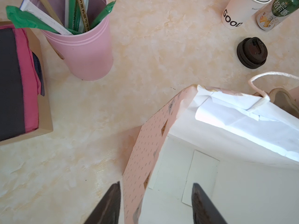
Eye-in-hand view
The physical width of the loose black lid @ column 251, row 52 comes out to 9 cm.
